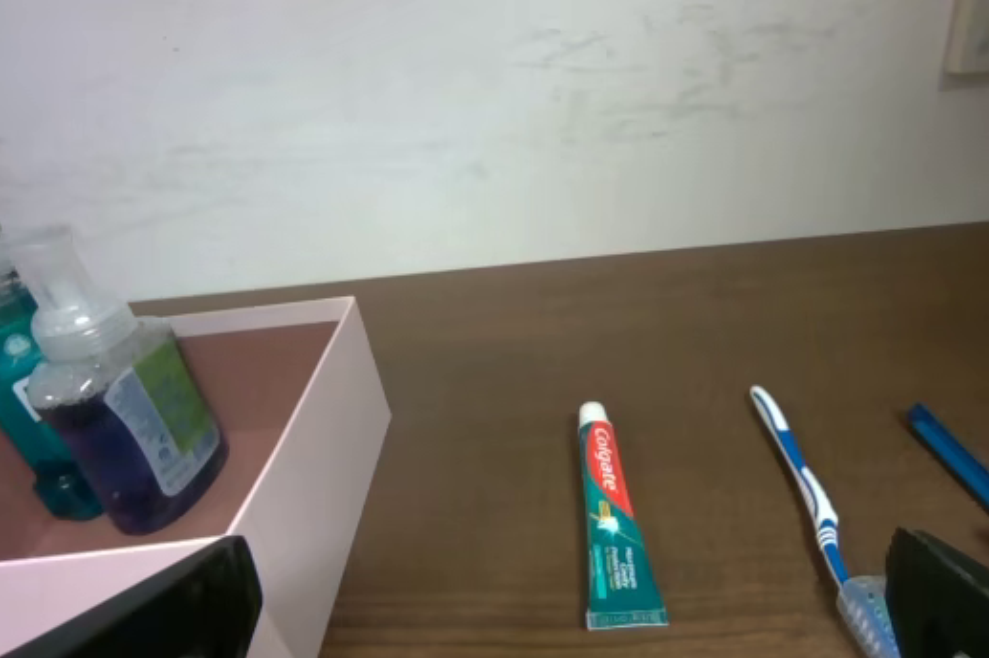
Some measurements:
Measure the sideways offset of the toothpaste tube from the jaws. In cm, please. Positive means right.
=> 3.1
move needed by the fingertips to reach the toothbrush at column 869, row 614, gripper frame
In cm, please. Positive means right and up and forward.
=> [4.5, -0.1, -0.7]
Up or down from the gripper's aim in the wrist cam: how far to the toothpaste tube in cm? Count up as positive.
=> -14.5
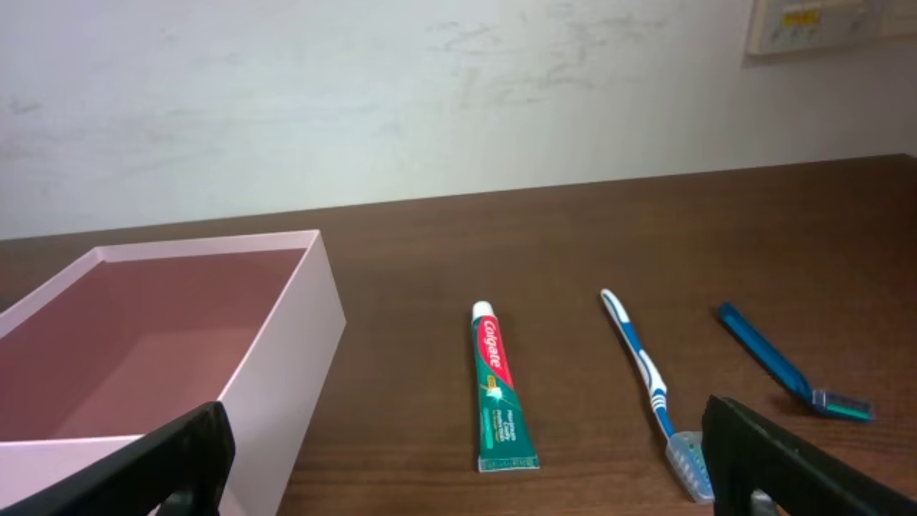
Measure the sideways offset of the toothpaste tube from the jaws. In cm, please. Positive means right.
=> 3.0
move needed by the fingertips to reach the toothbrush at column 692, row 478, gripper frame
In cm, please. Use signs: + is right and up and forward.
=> [4.5, -0.3, -1.0]
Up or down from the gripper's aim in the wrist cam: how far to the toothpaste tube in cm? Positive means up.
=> -14.3
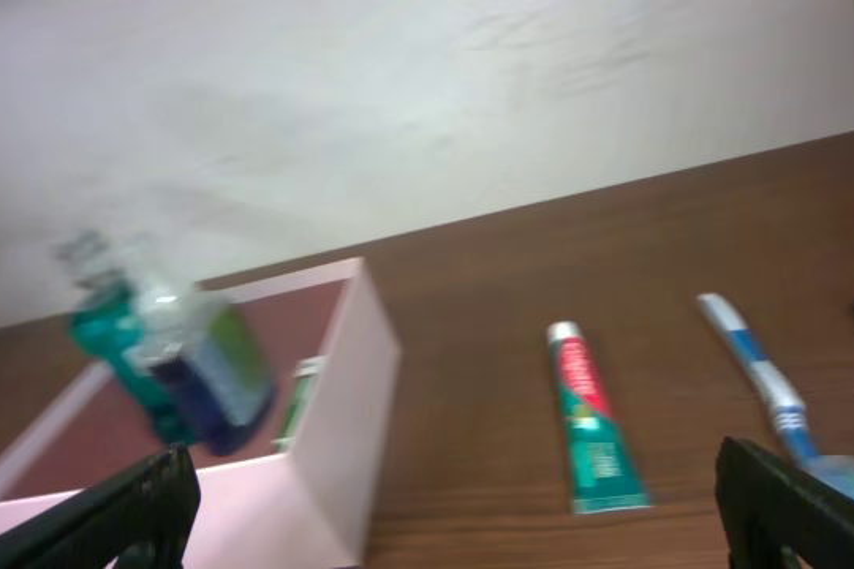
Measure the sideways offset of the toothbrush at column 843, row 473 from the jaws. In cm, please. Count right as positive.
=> 18.8
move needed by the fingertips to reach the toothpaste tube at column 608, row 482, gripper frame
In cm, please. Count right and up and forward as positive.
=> [8.5, -13.3, 12.7]
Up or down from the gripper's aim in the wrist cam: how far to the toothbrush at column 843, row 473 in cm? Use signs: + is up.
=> -11.0
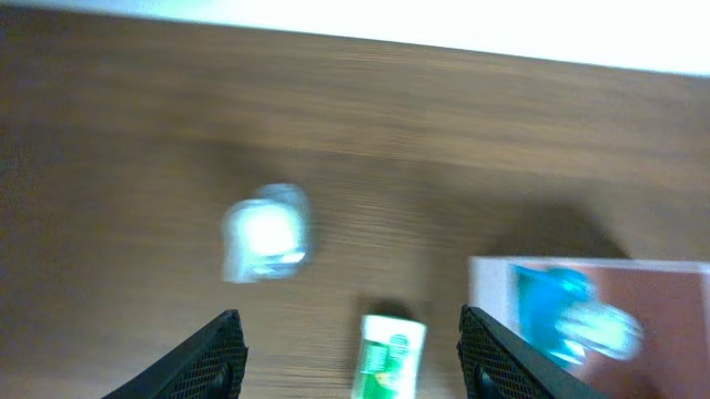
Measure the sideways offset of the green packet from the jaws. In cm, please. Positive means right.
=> 3.8
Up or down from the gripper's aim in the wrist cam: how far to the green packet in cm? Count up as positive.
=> -21.6
